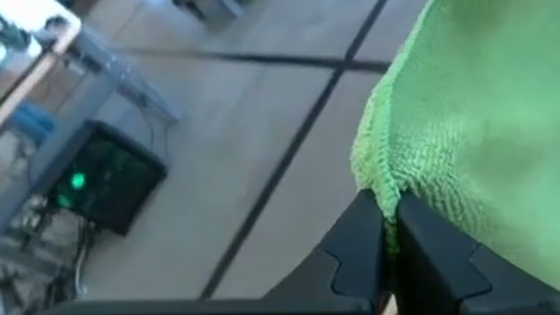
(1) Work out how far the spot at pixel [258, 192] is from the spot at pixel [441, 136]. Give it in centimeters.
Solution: Roughly 209.6 cm in a straight line.
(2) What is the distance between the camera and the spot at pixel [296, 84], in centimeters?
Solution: Close to 249.6 cm.
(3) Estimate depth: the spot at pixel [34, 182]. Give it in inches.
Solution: Looks like 102.4 in.
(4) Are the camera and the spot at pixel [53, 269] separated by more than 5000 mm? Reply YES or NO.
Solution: NO
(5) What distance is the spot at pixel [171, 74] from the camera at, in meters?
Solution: I'd say 3.638 m.
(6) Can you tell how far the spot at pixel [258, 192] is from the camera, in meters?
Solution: The spot at pixel [258, 192] sits about 2.197 m away.
